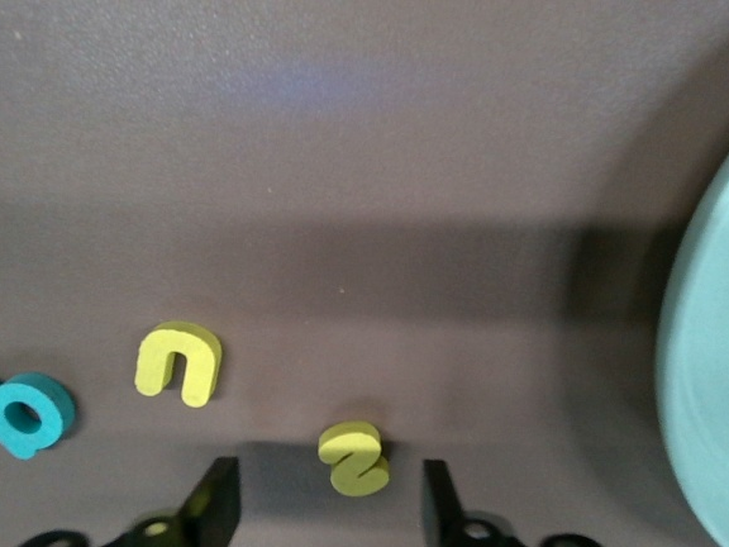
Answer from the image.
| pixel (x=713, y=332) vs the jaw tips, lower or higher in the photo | higher |
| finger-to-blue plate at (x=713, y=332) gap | 0.129 m |
